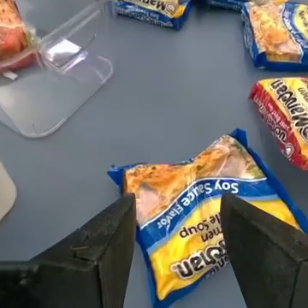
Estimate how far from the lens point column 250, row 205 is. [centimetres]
Around 9.3 cm
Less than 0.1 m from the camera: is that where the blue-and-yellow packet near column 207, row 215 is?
No
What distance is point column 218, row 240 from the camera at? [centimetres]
Around 21.3 cm
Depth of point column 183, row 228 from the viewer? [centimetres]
Around 21.0 cm
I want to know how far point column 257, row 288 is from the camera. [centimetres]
Around 7.7 cm
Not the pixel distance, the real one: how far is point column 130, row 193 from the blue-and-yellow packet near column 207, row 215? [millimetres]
Around 122 mm
